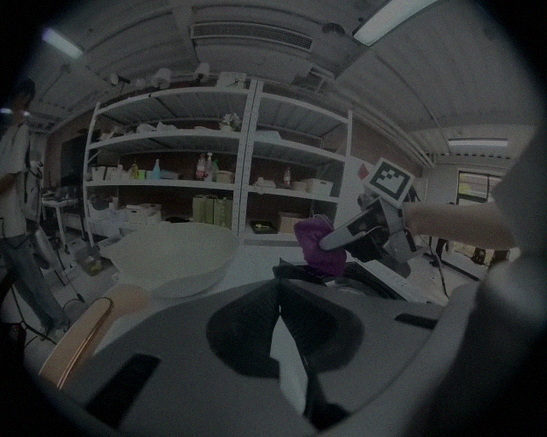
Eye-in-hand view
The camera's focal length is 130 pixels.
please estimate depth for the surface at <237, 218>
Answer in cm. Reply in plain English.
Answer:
Around 106.5 cm.
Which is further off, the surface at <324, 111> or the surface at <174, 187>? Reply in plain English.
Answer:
I think the surface at <174, 187>.
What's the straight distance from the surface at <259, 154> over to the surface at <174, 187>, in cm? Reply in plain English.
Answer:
Roughly 118.2 cm.
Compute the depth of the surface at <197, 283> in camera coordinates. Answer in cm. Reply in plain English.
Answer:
Roughly 18.8 cm from the viewpoint.
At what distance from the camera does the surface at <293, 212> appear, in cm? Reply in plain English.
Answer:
It's roughly 184.9 cm from the lens.
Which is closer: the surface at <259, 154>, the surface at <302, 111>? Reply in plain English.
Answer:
It's the surface at <302, 111>.
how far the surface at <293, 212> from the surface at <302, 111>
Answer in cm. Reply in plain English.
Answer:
126.0 cm
